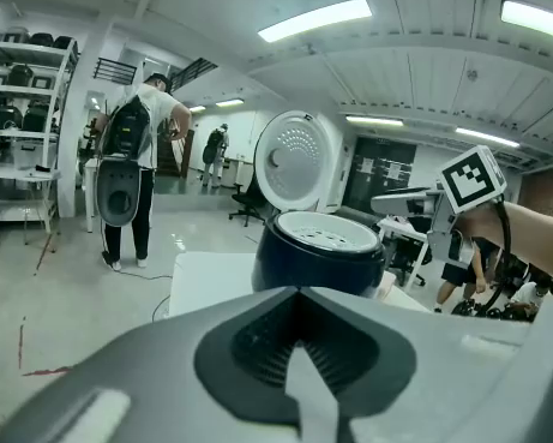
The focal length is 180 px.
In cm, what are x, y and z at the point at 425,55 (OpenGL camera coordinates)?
(173.8, 193.4, -118.9)

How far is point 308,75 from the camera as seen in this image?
100.92 inches

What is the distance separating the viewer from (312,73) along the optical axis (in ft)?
8.145

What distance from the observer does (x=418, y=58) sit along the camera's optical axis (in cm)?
128.5

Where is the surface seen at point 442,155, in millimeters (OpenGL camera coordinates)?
(4151, 1569, -3287)

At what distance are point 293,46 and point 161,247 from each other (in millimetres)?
3140

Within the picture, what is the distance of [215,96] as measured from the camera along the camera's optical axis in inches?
177.49

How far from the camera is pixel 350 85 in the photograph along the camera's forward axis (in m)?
2.547

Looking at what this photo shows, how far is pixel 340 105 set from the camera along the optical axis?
3463mm

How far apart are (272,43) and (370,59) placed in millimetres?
1429

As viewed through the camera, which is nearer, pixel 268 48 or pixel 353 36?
pixel 353 36

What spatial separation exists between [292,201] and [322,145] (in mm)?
188

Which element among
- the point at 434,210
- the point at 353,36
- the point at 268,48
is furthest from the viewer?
the point at 268,48

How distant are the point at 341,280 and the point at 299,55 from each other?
2905mm

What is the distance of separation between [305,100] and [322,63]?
3.984ft

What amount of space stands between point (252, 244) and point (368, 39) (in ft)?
9.661

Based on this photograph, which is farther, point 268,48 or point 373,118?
point 373,118

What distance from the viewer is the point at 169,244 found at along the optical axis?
1.946 m

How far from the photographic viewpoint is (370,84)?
230.2cm

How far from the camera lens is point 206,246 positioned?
2.109 meters

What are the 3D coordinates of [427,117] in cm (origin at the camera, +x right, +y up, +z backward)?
(283.2, 191.6, -238.2)

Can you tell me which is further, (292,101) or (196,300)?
(292,101)

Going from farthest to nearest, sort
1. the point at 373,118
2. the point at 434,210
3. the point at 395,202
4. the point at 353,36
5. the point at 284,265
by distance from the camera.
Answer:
the point at 373,118 → the point at 353,36 → the point at 284,265 → the point at 395,202 → the point at 434,210
